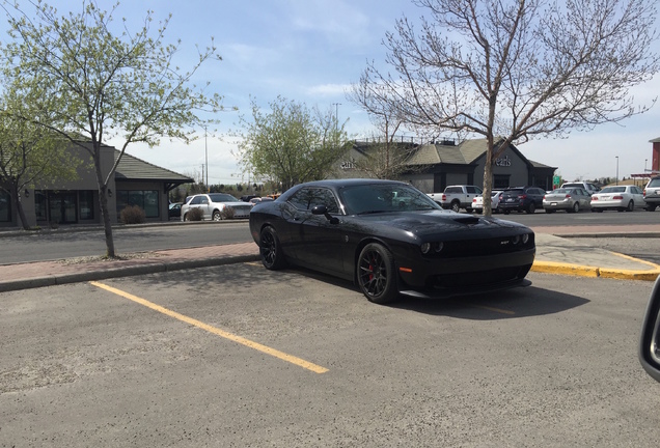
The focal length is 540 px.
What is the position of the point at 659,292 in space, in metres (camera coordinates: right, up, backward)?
(1.57, -0.33, -2.57)

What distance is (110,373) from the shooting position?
14.0ft

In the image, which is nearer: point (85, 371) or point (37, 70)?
point (85, 371)

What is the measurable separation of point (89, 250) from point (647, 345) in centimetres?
1241

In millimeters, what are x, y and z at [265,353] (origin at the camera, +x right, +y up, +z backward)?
(-561, -1118, -4660)

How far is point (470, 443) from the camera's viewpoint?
3.03 m

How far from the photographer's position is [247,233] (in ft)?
54.2

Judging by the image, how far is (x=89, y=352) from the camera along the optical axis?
480 cm

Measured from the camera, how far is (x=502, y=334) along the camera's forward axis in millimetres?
5047

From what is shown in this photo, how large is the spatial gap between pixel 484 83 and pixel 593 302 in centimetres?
616

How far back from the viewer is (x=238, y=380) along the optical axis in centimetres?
404

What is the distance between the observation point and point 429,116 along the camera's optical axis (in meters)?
11.3

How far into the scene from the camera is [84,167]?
30.9m

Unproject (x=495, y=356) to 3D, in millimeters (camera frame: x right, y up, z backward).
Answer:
(1362, -1089, -4434)

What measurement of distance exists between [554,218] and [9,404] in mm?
23998

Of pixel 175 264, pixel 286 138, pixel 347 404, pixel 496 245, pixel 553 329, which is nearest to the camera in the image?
pixel 347 404

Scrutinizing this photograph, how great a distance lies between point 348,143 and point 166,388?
2845 centimetres

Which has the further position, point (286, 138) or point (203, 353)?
point (286, 138)

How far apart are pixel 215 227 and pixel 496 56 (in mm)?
12254

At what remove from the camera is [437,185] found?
4684 cm

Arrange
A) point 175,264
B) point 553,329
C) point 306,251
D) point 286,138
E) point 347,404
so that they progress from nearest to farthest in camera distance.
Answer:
point 347,404 → point 553,329 → point 306,251 → point 175,264 → point 286,138

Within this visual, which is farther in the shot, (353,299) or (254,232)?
(254,232)

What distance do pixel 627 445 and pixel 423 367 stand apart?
1542mm
